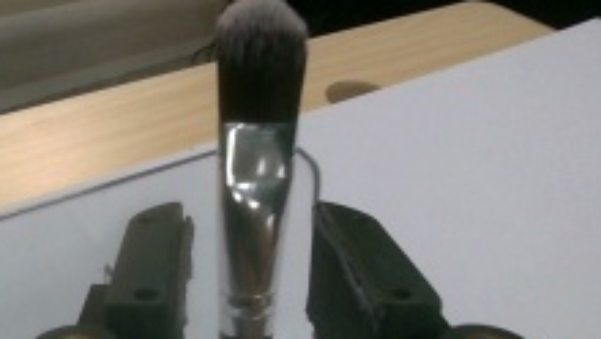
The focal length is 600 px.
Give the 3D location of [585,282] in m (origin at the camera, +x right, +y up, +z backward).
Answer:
(0.118, -0.049, -0.271)

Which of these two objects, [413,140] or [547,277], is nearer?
[547,277]

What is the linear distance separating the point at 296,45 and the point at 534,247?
0.22 metres

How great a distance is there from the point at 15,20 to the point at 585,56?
4.876ft

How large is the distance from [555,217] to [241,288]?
24.5cm

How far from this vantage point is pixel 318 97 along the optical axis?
1.307ft

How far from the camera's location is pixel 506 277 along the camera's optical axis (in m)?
0.26

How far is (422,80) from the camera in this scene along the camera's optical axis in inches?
15.66

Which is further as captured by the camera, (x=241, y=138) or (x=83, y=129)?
(x=83, y=129)

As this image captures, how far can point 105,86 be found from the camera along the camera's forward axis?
1.60 metres

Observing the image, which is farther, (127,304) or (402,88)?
(402,88)

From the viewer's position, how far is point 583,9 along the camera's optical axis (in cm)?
106.3

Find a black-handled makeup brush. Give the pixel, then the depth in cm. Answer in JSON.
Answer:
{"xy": [255, 228], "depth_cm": 9.4}

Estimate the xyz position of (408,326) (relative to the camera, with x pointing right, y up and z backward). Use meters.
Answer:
(0.013, -0.020, -0.076)

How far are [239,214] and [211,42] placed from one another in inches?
74.49

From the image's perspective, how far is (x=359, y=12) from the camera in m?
1.49

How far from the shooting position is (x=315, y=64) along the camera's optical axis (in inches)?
17.08

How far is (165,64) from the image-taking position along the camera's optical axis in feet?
5.75
